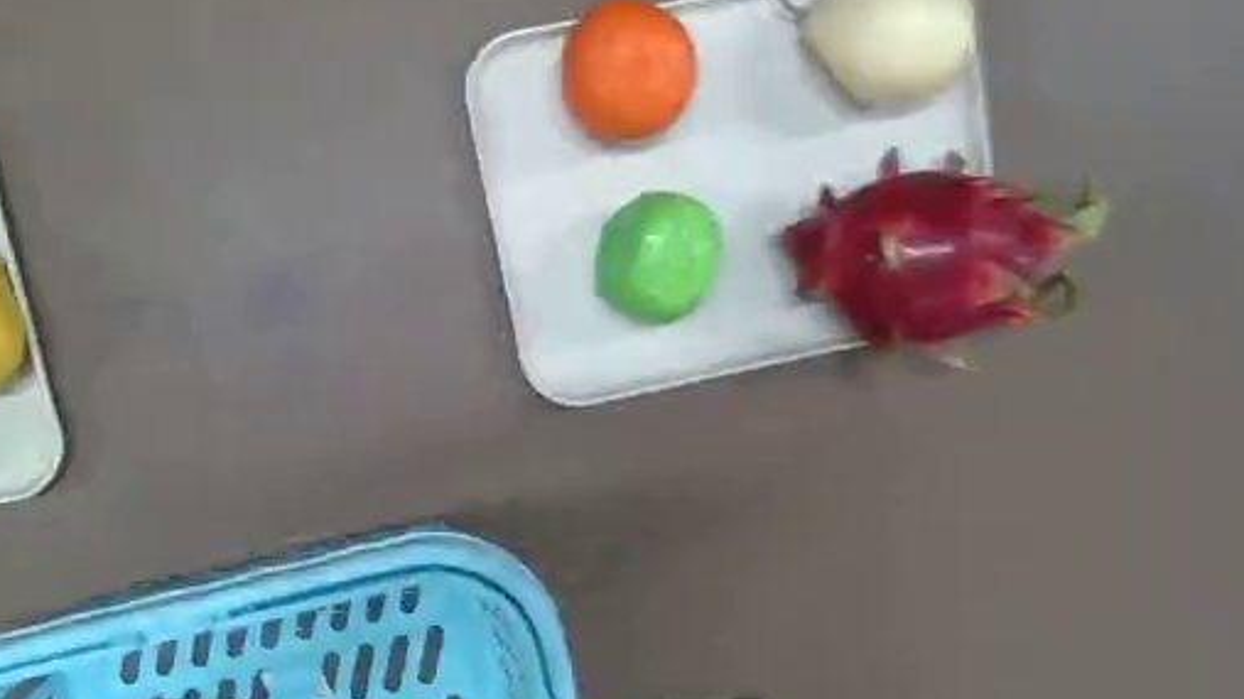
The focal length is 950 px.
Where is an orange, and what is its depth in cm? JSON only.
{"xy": [629, 64], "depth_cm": 48.6}
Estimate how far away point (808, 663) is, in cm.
62.0
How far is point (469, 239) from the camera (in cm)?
56.2
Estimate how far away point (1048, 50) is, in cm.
58.1
